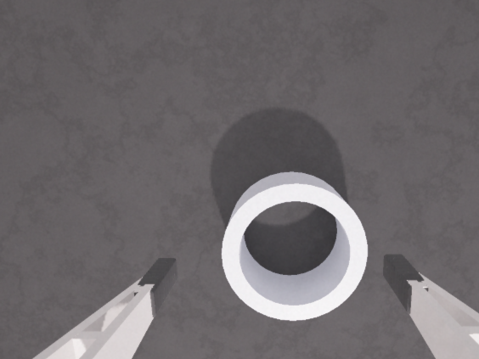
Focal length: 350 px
L/R of pixel (453, 1) w.r.t. gripper = right
the roll of tape at pixel (302, 287) L-R distance from jaws (cm) = 1.9 to the right
fingertip advance needed to reach the roll of tape at pixel (302, 287) (cm) = 11.5
Euclidean distance to pixel (228, 278) from fingertips (cm) = 10.7
